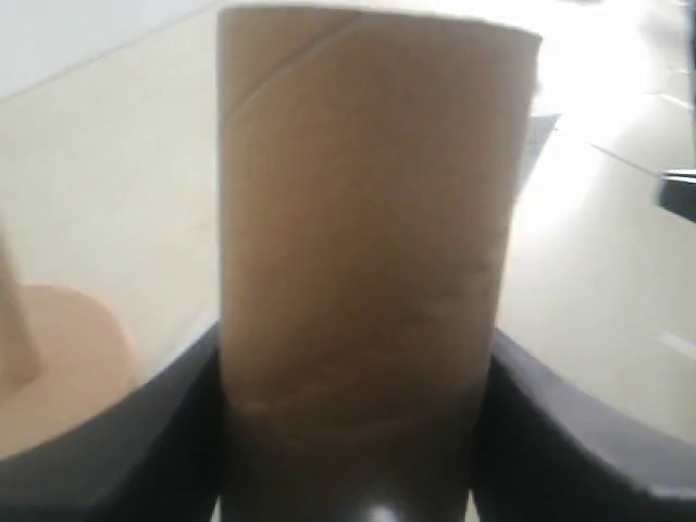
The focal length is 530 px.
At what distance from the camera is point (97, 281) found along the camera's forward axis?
42.1cm

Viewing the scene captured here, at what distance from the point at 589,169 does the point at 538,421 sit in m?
0.677

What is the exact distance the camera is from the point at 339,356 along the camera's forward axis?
0.274 ft

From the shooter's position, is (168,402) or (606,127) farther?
(606,127)

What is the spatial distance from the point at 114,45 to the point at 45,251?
0.306 meters

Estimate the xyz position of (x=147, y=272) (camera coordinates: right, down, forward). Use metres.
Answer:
(-0.161, 0.029, 0.437)

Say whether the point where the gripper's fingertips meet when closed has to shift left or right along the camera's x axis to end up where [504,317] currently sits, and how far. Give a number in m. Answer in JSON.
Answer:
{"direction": "right", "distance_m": 0.140}

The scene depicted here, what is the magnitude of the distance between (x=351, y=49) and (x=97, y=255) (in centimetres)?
42.2

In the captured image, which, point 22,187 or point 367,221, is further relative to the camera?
point 22,187

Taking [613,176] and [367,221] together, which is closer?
[367,221]

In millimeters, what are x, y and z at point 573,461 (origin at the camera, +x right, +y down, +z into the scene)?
(30, 30, 72)

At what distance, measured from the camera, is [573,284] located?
0.529 m

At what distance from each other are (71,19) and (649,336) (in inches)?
25.32

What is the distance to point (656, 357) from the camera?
0.482 meters

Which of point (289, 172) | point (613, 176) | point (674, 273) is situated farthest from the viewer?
point (613, 176)

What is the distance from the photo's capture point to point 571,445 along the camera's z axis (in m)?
0.073

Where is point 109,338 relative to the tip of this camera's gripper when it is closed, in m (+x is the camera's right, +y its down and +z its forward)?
(-0.163, 0.038, 0.249)

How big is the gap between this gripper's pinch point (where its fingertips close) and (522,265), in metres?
0.450

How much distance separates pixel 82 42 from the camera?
1.899 ft

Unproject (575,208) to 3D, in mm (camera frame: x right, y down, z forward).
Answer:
(265, -33, 622)

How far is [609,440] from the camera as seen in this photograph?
7.3cm

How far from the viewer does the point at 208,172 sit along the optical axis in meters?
0.533

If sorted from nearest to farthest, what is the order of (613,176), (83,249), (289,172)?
(289,172)
(83,249)
(613,176)

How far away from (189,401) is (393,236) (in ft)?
0.141

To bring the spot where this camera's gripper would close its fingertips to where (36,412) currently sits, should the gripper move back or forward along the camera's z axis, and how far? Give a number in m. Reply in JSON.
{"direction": "forward", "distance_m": 0.207}

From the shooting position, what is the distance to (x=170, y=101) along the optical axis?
59.6 cm

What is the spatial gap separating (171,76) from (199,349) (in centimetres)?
59.1
